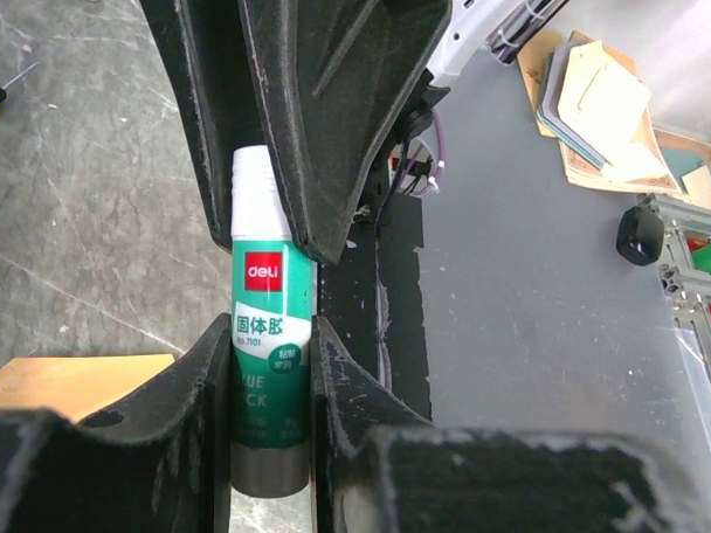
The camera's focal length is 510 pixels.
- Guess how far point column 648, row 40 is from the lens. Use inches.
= 42.1
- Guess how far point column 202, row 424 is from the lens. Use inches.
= 2.7
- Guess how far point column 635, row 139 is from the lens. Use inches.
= 33.3
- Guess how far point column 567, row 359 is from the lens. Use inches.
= 24.3
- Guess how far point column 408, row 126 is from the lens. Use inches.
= 19.3
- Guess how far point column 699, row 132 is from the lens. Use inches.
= 55.0
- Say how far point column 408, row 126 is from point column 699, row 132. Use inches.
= 49.2
